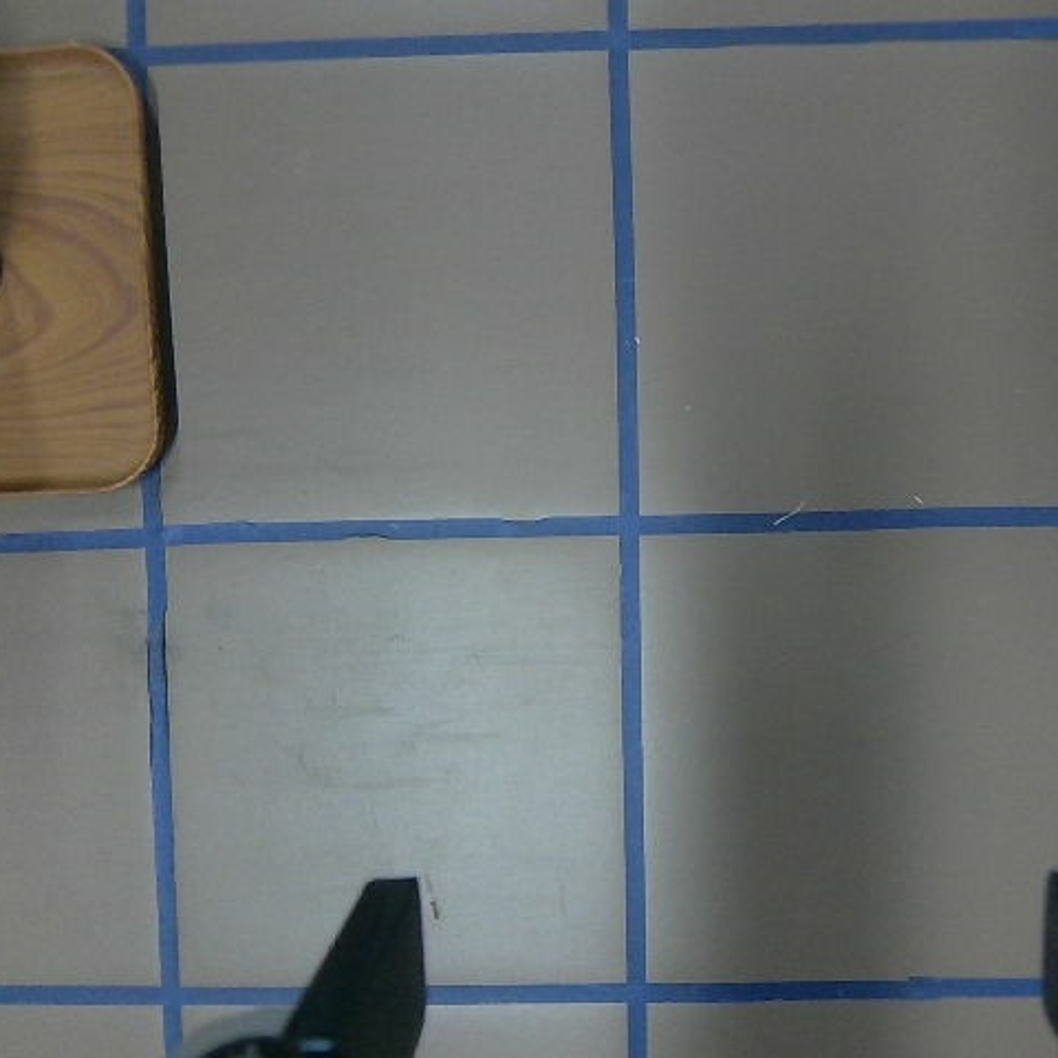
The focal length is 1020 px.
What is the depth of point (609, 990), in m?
0.519
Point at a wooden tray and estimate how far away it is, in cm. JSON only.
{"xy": [51, 406], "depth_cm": 51.0}
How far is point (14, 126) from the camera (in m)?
0.505
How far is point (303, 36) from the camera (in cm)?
50.3
